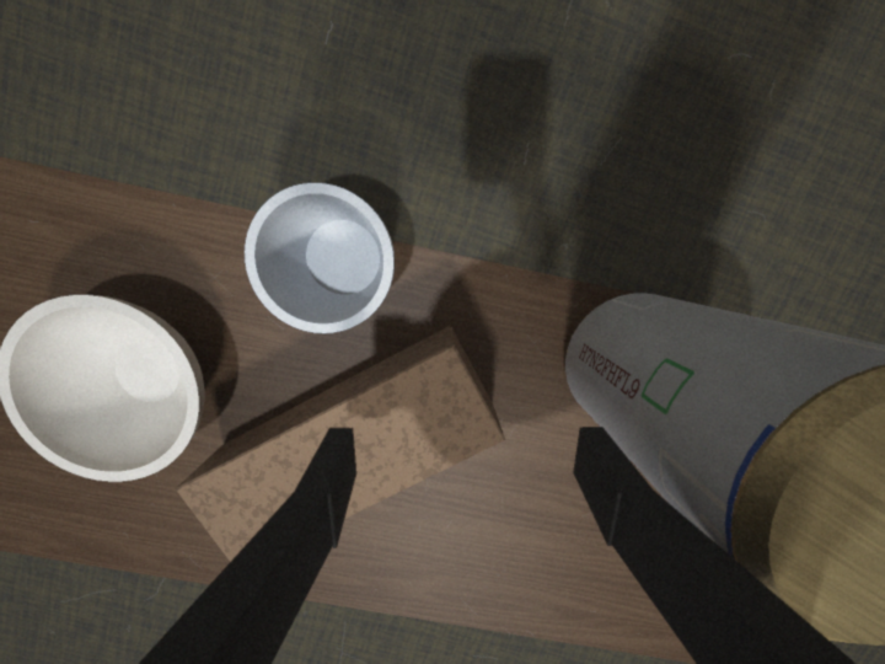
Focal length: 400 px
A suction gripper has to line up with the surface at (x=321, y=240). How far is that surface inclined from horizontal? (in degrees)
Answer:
0
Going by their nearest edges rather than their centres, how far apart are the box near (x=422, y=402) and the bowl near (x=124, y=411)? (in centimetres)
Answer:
0.9
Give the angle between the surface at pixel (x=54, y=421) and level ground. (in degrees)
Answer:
64
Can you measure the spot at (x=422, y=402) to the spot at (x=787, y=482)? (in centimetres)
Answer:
11.2
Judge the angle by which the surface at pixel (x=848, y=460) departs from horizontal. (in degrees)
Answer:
0
